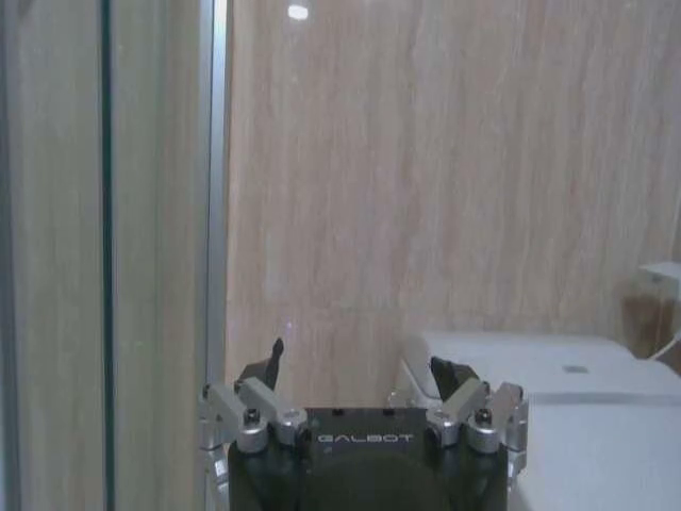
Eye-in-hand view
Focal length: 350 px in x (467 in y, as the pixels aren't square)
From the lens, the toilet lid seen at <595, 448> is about 413 mm away.
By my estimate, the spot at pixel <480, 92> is 730 mm from the camera.
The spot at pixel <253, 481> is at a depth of 110 mm.
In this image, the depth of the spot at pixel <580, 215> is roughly 796 mm.
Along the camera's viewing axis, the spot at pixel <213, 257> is 637 mm out.
